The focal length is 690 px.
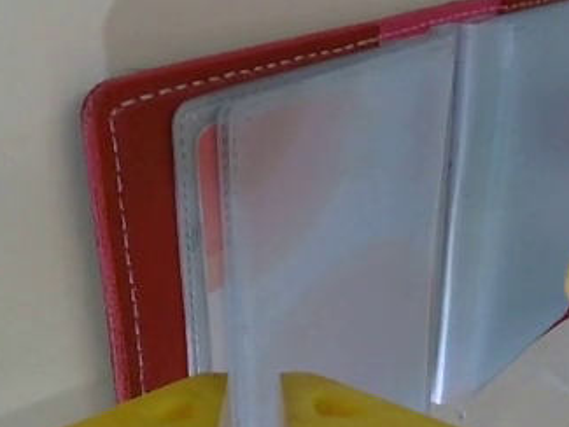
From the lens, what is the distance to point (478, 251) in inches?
6.40

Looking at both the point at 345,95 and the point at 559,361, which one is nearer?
the point at 345,95

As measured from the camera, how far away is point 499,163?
0.157 metres

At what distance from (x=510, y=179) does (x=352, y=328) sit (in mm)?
55

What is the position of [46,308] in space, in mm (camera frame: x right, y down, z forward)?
(-34, 14, 98)

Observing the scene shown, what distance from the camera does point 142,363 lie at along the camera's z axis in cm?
10.6

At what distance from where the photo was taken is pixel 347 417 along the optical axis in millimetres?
79

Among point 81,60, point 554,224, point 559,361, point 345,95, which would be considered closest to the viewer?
point 81,60

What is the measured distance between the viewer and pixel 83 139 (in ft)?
0.303

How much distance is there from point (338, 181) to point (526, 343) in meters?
0.105

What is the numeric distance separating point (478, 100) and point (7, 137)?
96mm

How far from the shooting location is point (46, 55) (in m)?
0.086

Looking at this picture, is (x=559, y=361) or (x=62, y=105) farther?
(x=559, y=361)

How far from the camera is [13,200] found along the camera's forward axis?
0.089m

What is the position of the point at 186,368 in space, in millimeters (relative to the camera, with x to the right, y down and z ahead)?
(-16, 24, 111)

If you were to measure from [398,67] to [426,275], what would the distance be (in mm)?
50

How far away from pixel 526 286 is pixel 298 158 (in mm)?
100

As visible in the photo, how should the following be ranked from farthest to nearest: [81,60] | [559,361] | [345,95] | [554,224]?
[559,361], [554,224], [345,95], [81,60]

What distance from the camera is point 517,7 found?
15.1 cm

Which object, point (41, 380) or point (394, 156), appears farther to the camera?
point (394, 156)

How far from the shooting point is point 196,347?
11.1cm

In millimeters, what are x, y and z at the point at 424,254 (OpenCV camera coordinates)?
(29, 8, 147)

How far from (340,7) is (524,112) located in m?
0.059
